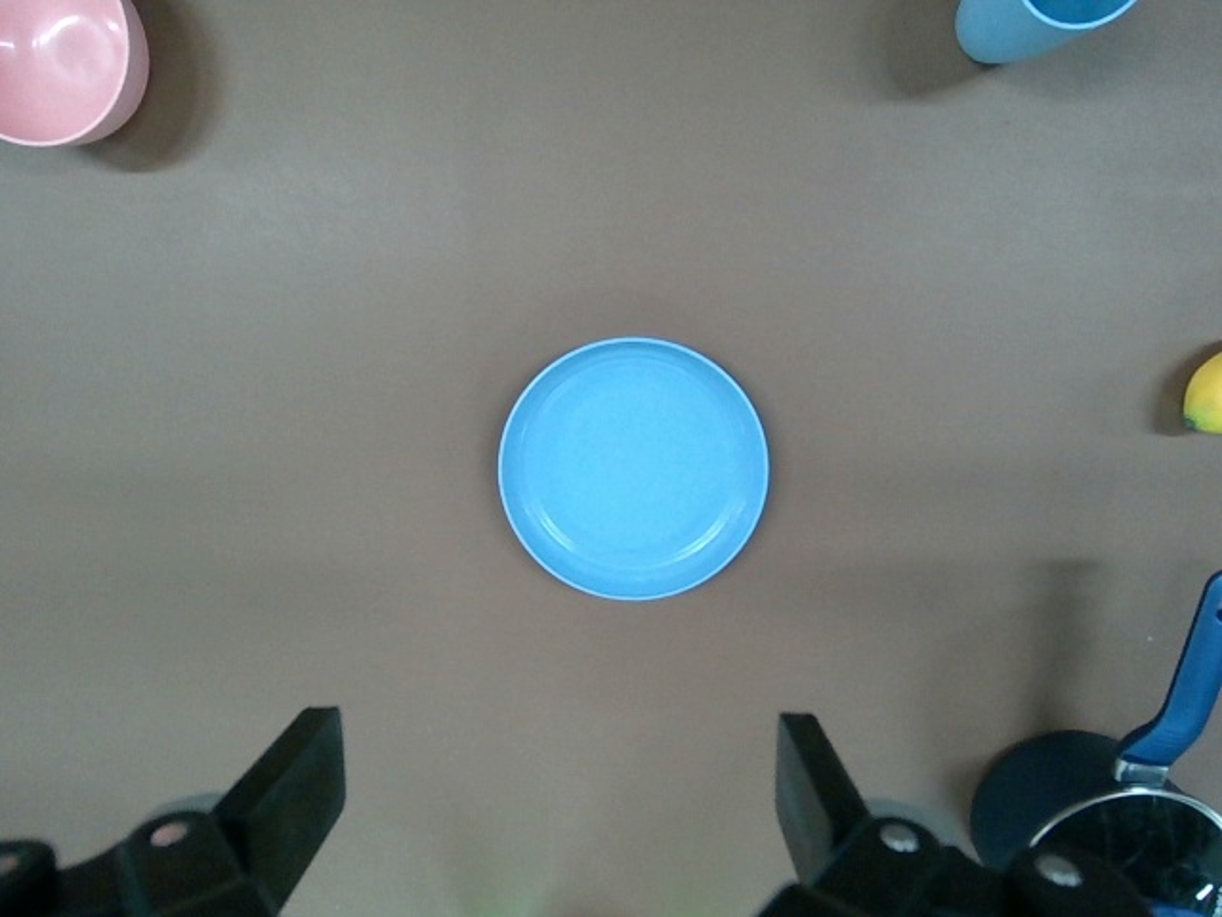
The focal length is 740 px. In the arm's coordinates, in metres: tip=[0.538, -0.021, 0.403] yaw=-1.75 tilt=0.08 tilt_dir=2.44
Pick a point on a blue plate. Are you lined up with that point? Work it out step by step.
Blue plate: at (634, 449)
Where the gripper would land: (618, 440)
Gap right in the image ≈ 0.013 m
Gap up in the image ≈ -0.008 m
Image right, in the arm's axes = (cos(yaw), sin(yaw)) = (cos(-1.75), sin(-1.75)) = (-0.178, -0.984)
Image up, in the arm's axes = (-sin(yaw), cos(yaw)) = (0.984, -0.178)
Move = gap right · image right + gap up · image up = 0.013 · (-0.178, -0.984) + (-0.008) · (0.984, -0.178) = (-0.010, -0.011) m
Goal = tip + move = (0.538, -0.021) + (-0.010, -0.011) = (0.528, -0.032) m
Length of the move = √((-0.010)² + (-0.011)²) = 0.015 m
Lined up (within 0.02 m)? 0.015 < 0.02, so yes
